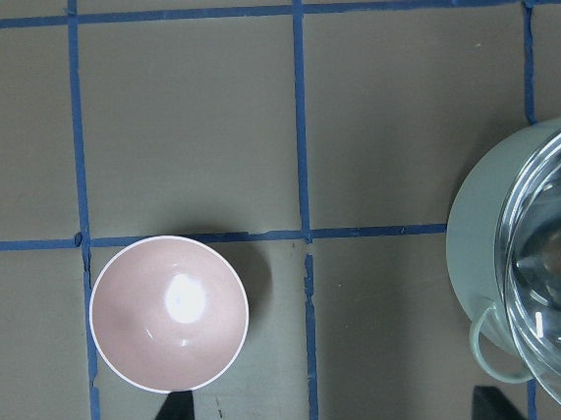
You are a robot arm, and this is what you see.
I need the approach-axis distance from the fingertips to the lid located at <550, 245>.
Roughly 276 mm.
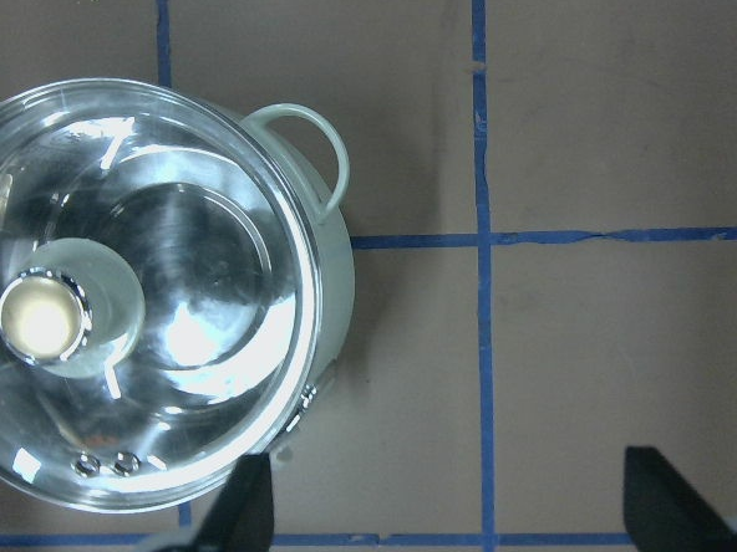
I need the approach-axis distance from the fingertips to the lid located at <131, 167>.
Roughly 239 mm.
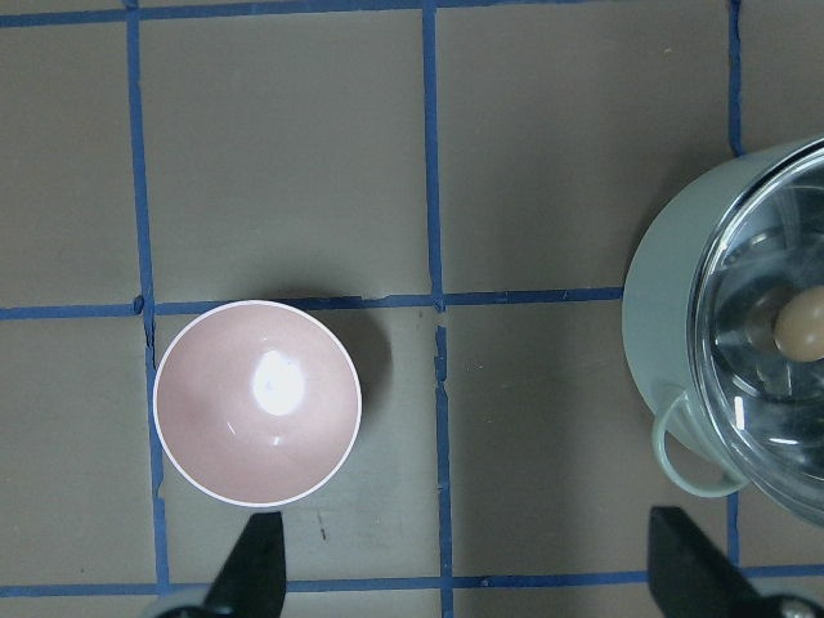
I need the approach-axis distance from the fingertips to the lid.
Roughly 244 mm.
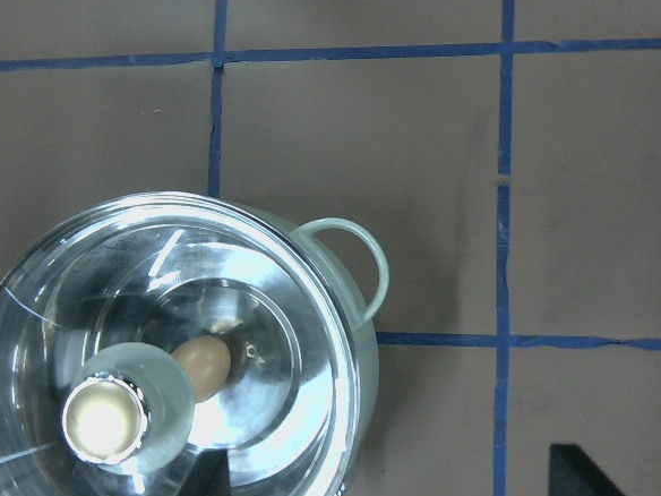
I need the approach-axis distance from the fingertips to the lid located at <161, 271>.
Roughly 232 mm.
